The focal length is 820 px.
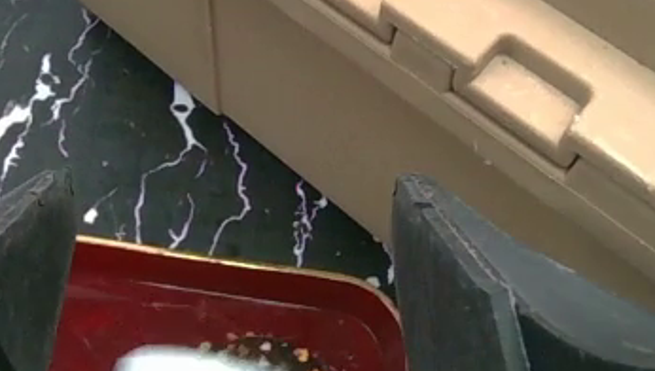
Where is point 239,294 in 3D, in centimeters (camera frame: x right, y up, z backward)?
(-3.6, -4.3, -33.6)

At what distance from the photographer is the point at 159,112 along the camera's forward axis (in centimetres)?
37.8

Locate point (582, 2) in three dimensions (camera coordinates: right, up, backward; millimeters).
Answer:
(53, 38, -171)

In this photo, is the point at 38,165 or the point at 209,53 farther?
the point at 38,165

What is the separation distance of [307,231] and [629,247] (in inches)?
7.39

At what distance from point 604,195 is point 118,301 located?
0.705 feet

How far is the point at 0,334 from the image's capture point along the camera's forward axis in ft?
0.353

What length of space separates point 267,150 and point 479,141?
0.191 m

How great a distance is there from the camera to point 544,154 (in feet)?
0.591

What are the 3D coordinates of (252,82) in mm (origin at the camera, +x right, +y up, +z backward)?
(-30, 41, -319)

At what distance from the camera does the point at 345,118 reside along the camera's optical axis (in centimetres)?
28.1

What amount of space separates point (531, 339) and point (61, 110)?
333mm

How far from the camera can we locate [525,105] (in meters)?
0.178

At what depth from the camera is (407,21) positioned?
0.181 meters

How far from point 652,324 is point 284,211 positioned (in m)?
0.283

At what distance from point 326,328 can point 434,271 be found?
22.2cm

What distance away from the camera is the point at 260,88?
0.317 m

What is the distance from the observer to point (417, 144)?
25.4 cm

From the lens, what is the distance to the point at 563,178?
0.600 feet
